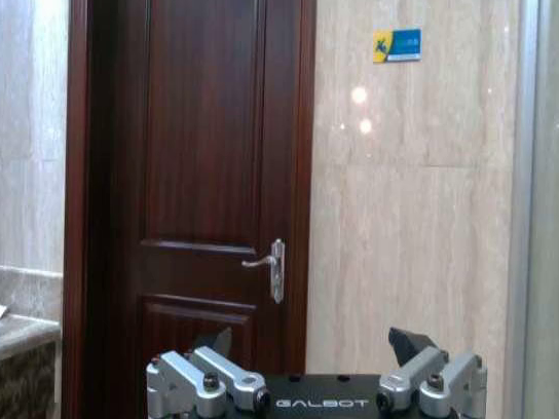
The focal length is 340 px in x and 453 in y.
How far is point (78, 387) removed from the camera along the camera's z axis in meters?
1.111

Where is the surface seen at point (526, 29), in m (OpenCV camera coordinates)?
(0.592, -0.323, 0.781)

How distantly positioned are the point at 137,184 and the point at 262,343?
1.980 feet

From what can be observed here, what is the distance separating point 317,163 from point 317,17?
30.3cm

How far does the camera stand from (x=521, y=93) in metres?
0.783

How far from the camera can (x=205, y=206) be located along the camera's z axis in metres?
1.124

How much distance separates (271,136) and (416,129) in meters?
0.433

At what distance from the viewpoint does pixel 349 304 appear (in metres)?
0.893

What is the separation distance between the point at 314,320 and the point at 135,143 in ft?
2.561

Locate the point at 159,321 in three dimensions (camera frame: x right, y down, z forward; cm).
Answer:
(-41.2, 29.2, 115.9)

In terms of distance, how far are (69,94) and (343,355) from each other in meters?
1.060

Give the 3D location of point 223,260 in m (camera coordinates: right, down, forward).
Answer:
(-0.183, 0.126, 1.102)

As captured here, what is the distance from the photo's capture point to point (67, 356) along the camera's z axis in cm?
111.4

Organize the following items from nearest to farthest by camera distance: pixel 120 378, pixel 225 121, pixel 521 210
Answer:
pixel 521 210 → pixel 225 121 → pixel 120 378

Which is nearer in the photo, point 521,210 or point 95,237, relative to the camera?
point 521,210

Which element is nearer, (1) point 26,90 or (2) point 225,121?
(2) point 225,121

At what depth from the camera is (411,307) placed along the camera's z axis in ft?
2.792

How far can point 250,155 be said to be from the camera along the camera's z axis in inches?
42.70

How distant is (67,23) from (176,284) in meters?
0.757

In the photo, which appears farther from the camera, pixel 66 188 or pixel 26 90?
pixel 26 90

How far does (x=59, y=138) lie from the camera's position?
1.164 meters

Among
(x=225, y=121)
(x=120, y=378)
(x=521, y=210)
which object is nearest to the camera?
(x=521, y=210)

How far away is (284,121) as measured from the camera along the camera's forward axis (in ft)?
3.458
